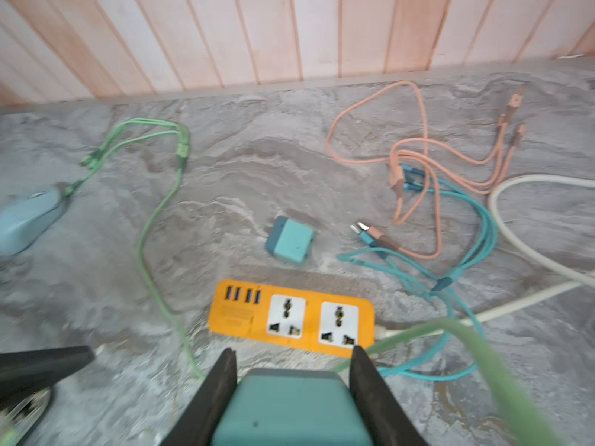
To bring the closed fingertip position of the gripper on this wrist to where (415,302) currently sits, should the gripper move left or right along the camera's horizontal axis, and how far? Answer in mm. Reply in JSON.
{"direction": "right", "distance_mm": 122}

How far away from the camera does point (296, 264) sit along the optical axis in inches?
11.56

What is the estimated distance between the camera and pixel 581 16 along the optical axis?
0.31m

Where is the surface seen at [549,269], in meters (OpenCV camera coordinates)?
(0.231, 0.040, 0.233)

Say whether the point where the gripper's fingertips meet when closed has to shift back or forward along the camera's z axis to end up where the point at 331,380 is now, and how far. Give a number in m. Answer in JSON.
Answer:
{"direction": "back", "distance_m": 0.027}

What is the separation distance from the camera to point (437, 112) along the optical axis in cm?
34.7

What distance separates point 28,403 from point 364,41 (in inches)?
23.15

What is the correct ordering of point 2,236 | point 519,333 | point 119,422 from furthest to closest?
point 2,236 > point 119,422 > point 519,333

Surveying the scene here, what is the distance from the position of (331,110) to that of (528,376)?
1.180ft

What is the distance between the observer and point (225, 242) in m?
0.32

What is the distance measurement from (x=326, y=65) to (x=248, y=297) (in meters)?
0.36

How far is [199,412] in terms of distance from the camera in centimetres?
6.5

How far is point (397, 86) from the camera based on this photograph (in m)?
0.38

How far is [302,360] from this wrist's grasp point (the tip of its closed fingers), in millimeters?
180

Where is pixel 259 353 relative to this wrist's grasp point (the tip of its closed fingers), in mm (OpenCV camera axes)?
(-39, 79, 169)

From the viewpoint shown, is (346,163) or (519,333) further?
(346,163)

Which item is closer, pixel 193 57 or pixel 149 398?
pixel 149 398

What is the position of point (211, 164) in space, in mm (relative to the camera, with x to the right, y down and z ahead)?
(-130, -83, 374)

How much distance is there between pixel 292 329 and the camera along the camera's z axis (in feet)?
0.79

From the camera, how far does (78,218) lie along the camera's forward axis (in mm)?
372

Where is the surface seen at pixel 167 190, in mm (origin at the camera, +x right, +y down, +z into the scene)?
(-194, -45, 368)

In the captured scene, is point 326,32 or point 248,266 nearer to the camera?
point 248,266

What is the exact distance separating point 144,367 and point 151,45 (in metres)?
0.45

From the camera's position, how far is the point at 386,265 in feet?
0.91

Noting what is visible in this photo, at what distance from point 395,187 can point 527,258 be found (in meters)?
0.15

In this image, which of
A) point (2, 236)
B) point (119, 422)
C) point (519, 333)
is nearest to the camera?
point (519, 333)

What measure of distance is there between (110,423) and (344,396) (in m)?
0.32
